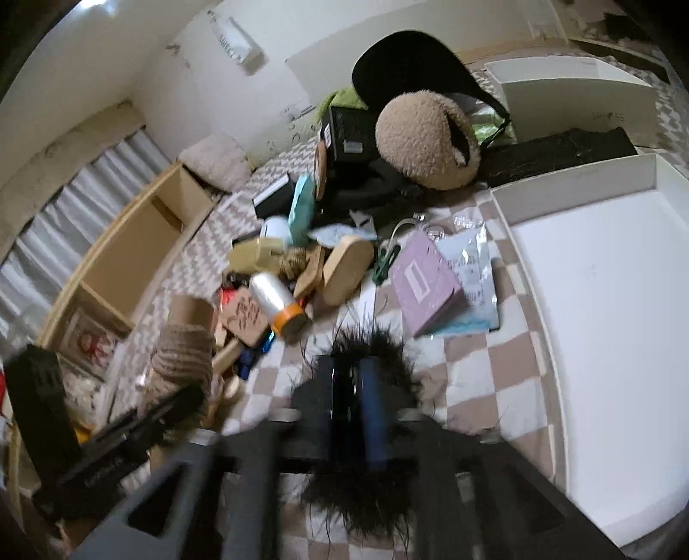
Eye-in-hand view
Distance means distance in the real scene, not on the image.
A straight line from the spot at [377, 217] to the spot at [249, 194] would be 72.4 centimeters long.
The camera sees the spot at [399, 365] at a depth of 21.5 centimeters.
From the lens, the spot at [377, 217] is about 37.5 centimeters away.
The camera is separated from the spot at [188, 388] by 14.8 centimeters.
Along the camera's viewing axis, the spot at [217, 300] is 47.8 centimeters out.
The range from the camera to the spot at [418, 273] is 24.9 centimeters.
